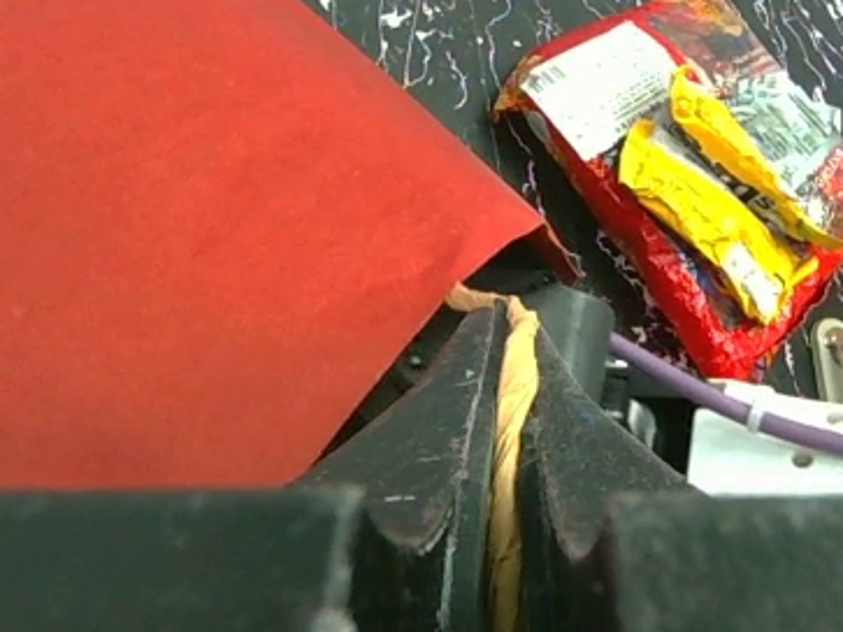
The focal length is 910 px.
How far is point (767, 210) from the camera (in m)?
0.501
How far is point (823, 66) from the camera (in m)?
0.722
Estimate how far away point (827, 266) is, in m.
0.529
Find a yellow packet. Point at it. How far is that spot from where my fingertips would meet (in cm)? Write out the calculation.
Where the fingertips would meet: pixel (506, 334), depth ≈ 14.9 cm
Yellow packet: pixel (669, 182), depth ≈ 47.5 cm
Ahead = object depth - fingertip depth = 47.5 - 14.9 = 32.6 cm
Right of the fingertips ≈ 8.1 cm
Down from the fingertips ≈ -3.7 cm
Distance = sqrt(ahead^2 + right^2 + down^2) = sqrt(32.6^2 + 8.1^2 + (-3.7)^2) = 33.8 cm
